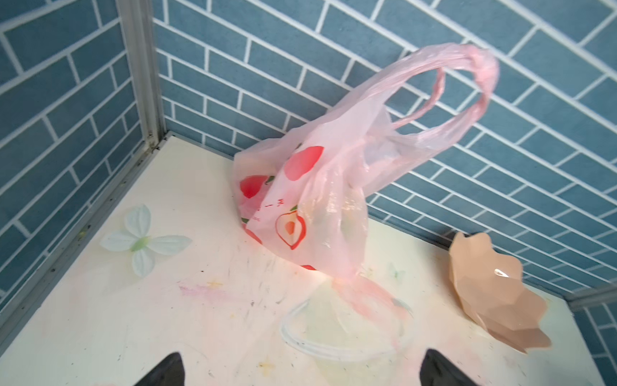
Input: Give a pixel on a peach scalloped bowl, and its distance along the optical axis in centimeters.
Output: (495, 295), 59.1 cm
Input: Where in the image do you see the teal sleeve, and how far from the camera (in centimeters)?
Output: There isn't a teal sleeve in this view.
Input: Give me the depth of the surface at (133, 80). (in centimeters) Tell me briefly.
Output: Relative to the camera, the surface at (133, 80) sits at a depth of 43.8 cm.
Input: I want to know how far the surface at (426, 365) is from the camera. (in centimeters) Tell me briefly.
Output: The surface at (426, 365) has a depth from the camera of 8.5 cm.
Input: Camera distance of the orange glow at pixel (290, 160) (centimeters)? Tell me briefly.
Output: I don't see an orange glow.
